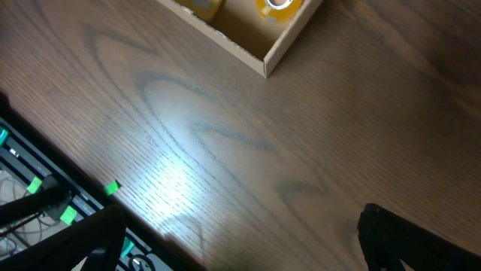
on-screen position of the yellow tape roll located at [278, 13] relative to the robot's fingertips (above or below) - Above
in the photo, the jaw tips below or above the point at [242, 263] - Above
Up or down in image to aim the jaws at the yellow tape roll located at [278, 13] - Up
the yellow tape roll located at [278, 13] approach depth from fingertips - 24.0 cm
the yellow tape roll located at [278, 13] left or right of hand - Right
